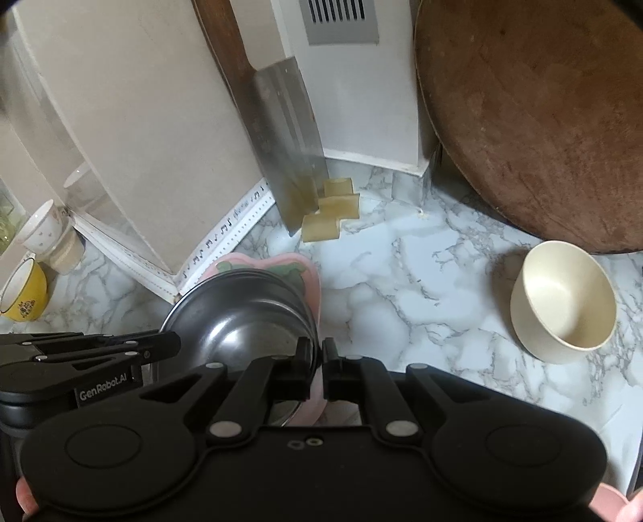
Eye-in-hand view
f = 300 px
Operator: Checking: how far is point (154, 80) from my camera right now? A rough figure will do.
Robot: 17 centimeters.
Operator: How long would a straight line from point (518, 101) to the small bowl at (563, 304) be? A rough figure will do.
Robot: 21 centimeters.
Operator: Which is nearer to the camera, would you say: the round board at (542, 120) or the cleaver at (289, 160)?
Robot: The round board.
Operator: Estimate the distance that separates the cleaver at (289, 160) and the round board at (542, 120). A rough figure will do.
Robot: 27 centimeters.
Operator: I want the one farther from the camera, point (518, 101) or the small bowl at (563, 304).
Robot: The small bowl at (563, 304).
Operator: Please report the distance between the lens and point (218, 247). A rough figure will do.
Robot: 29 centimeters.
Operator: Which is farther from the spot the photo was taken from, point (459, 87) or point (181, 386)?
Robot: Point (459, 87).
